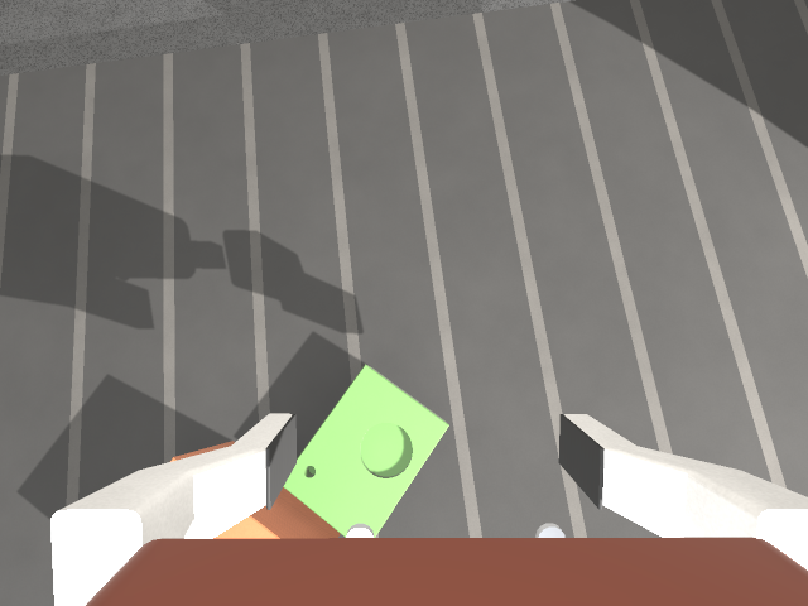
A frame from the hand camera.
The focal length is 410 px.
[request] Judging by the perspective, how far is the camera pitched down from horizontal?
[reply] About 78 deg
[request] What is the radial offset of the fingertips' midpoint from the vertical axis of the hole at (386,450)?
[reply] About 0.02 meters
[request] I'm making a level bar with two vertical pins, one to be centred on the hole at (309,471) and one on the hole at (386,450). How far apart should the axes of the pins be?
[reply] About 0.04 meters
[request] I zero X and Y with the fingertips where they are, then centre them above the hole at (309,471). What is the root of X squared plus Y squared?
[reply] About 0.06 meters
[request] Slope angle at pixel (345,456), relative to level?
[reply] About 0 deg
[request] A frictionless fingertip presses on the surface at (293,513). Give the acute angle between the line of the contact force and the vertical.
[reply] About 90 deg
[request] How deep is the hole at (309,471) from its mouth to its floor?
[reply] About 0.01 meters
